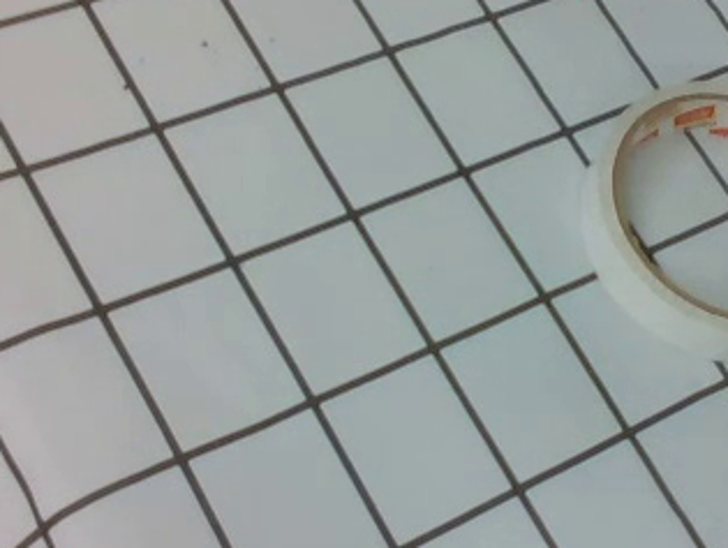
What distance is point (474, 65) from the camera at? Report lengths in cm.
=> 43 centimeters.
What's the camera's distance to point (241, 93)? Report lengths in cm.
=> 41 centimeters.
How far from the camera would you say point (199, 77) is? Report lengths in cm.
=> 41 centimeters.
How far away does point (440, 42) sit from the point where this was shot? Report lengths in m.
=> 0.43 meters.
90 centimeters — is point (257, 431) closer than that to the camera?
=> Yes.
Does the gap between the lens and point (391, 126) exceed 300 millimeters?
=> Yes.
